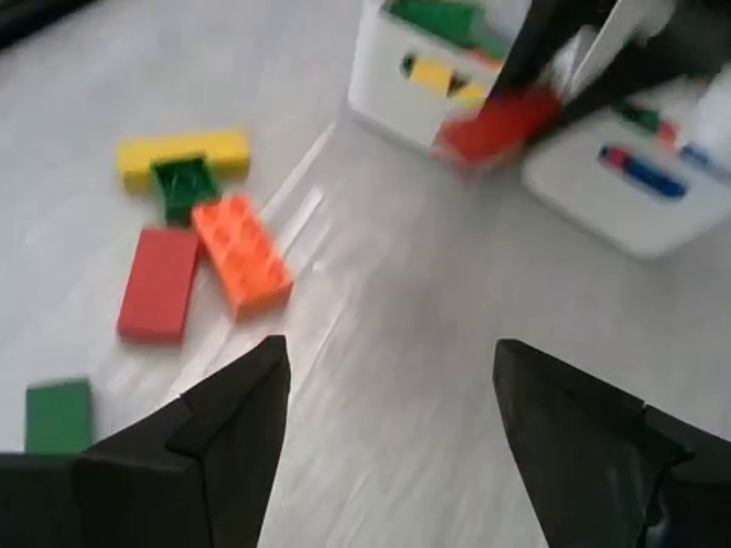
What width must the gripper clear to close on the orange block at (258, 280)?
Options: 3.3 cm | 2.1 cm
3.3 cm
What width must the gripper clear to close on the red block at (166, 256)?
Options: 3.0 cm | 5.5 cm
3.0 cm
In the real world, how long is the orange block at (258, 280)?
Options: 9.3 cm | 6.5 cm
6.5 cm
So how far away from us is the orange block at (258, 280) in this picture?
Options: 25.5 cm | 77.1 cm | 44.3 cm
25.5 cm
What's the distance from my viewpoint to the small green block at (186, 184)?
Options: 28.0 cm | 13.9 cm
28.0 cm
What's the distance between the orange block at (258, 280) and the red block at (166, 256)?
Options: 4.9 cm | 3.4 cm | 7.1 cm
4.9 cm
